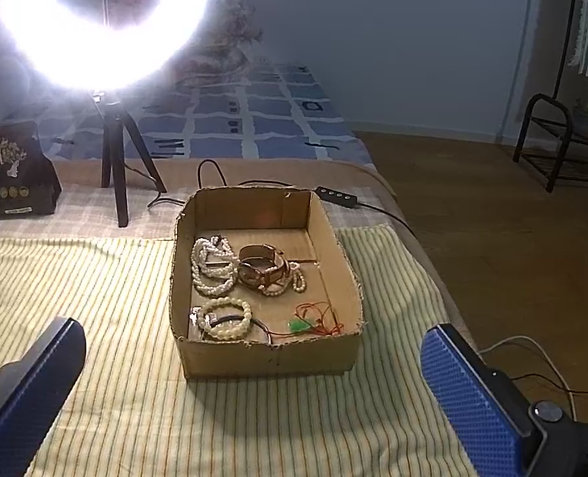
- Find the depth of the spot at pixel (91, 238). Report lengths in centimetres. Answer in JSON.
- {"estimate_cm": 49.4}
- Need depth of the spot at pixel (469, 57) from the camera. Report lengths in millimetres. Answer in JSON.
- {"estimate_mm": 1757}
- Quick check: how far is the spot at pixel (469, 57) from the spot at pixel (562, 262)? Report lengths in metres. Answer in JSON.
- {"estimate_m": 1.150}
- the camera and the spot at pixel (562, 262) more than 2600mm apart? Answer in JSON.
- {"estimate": false}
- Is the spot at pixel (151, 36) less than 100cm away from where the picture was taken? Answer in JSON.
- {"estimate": true}
